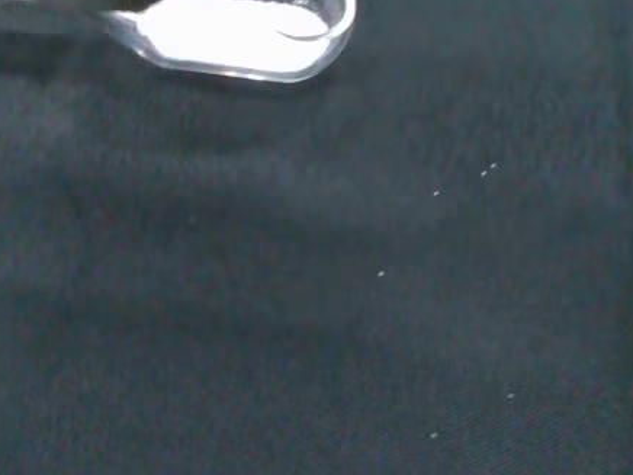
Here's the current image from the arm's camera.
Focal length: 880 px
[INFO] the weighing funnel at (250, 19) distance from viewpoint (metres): 0.22
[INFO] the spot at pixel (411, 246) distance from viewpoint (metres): 0.20
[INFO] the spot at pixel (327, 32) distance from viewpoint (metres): 0.21
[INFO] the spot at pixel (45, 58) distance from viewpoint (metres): 0.22
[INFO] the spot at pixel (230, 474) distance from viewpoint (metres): 0.17
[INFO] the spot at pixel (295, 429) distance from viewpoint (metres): 0.17
